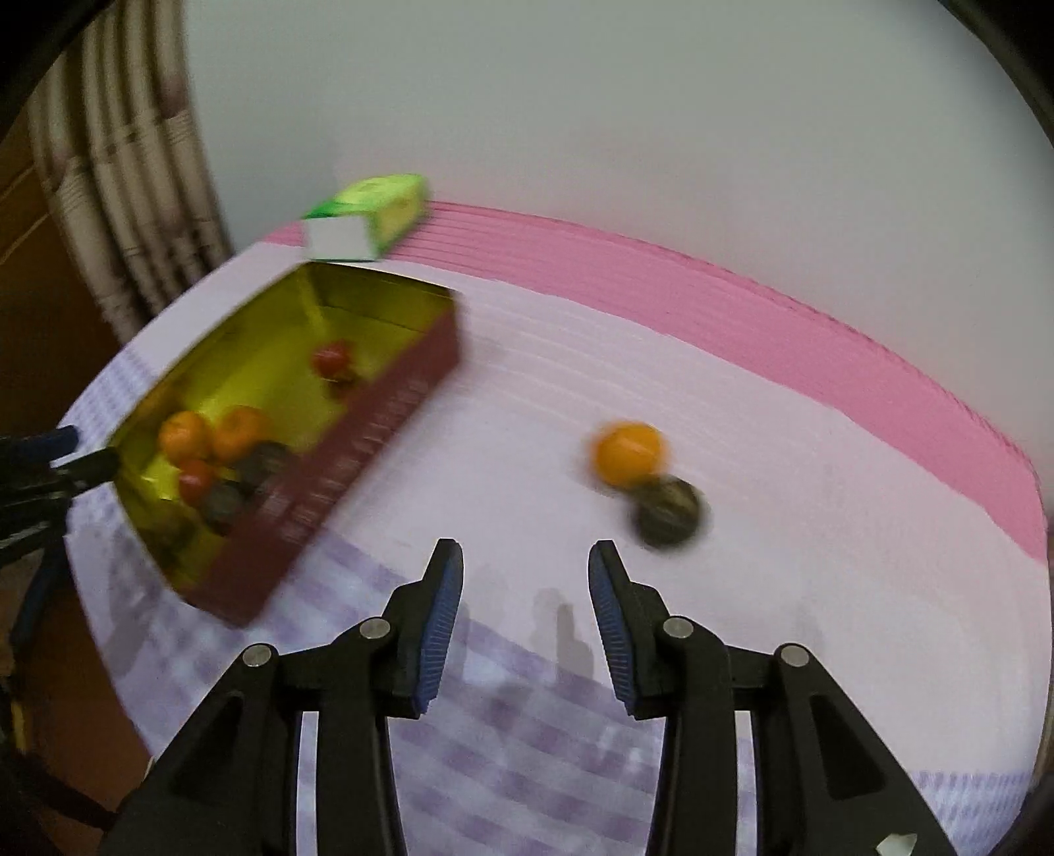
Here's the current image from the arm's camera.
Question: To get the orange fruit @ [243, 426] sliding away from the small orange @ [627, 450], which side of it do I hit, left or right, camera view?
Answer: right

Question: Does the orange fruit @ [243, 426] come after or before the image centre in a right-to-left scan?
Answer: after

